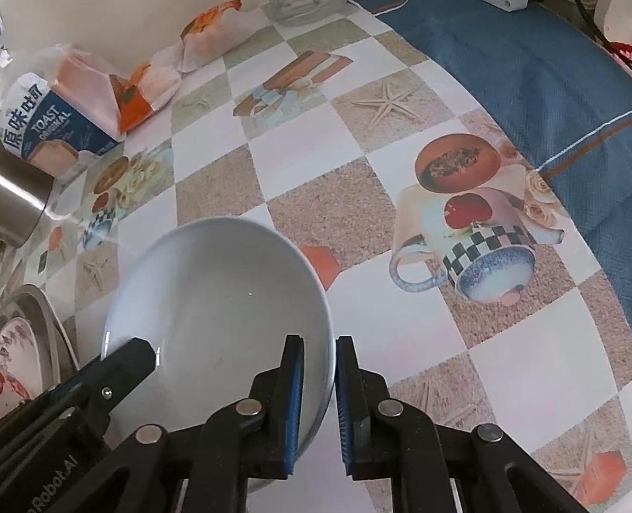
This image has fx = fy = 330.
**Question:** Distance of the spot at 500,343 relative to the spot at 273,476 in cm?
**Answer:** 12 centimeters

**Question:** Depth reading at the spot at 372,23 in cm?
**Answer:** 24 centimeters

**Question:** For this image, determine the depth of the spot at 500,343. I need it in cm.
**Answer:** 13 centimeters

**Question:** depth from camera for the spot at 221,437
I need it in cm.
**Answer:** 6 centimeters

**Question:** What is the direct line distance between the spot at 158,213 and the spot at 84,230 in cm?
**Answer:** 11 centimeters

**Question:** From the camera, how far is the spot at 158,213 in cm?
**Answer:** 23 centimeters

